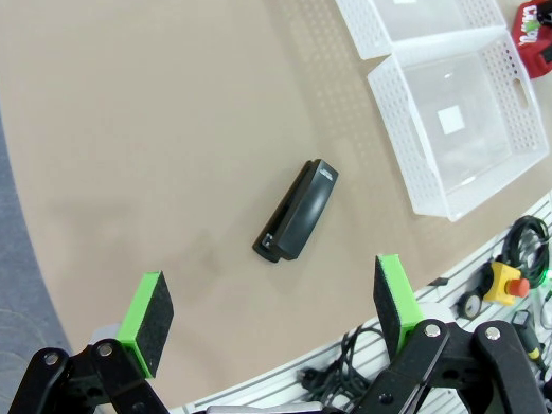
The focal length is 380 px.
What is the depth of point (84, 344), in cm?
34.7
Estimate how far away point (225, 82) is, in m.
0.426
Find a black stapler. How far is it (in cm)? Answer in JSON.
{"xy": [282, 239], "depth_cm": 36.5}
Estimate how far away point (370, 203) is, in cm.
45.1
